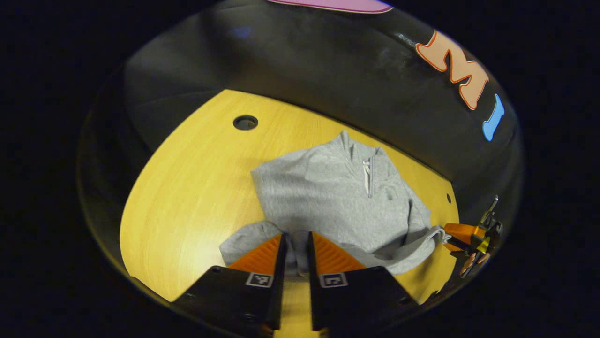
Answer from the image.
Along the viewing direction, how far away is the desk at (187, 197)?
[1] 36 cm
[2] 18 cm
2

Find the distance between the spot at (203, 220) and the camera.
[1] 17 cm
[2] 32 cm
1

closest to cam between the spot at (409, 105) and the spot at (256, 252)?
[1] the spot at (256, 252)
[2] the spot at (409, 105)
1

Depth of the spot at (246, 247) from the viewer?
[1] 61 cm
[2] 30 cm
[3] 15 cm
3

